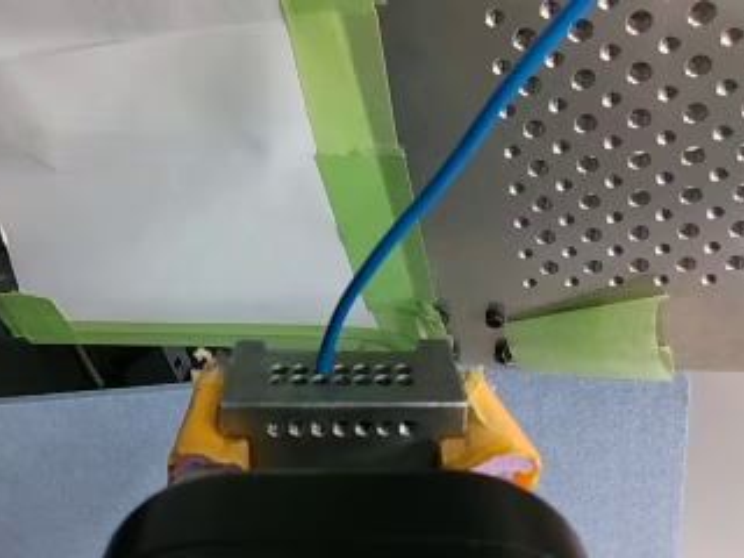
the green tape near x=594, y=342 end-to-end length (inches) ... 2.9
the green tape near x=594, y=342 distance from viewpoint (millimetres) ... 368
